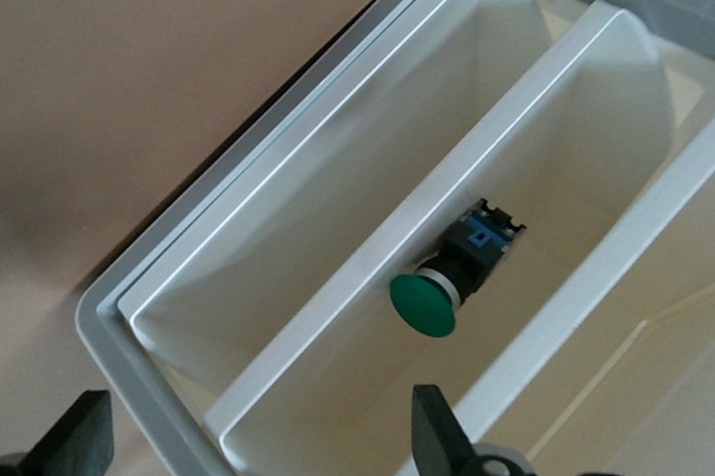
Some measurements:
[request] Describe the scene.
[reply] A robot gripper is above a pale bin with a grey rim, split into compartments by white dividers. One compartment holds a push-button switch with a round green head and a black and blue body. The bin sits beside a plain brownish surface.
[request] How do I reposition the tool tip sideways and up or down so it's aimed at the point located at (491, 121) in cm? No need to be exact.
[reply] 9 right / 9 up
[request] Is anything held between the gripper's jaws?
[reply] No, nothing is held between the jaws.
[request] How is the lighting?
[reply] Fairly dim, with soft shadows.
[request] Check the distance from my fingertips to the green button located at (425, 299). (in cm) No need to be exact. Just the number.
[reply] 11
